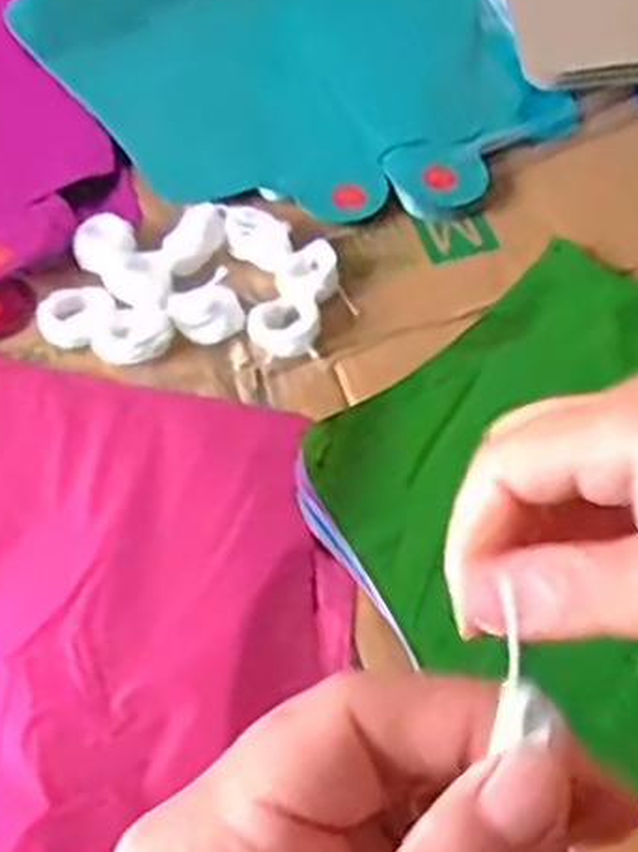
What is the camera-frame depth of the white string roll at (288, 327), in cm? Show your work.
Opposite edges: (246, 327), (321, 327)
Real span across the line of sight ≈ 3.2 cm
Apparent span = 321 − 246 = 75 px
Focal length ≈ 1070 px
Depth = focal length × real span ÷ apparent span = 1070 × 3.2 ÷ 75 = 45.7 cm
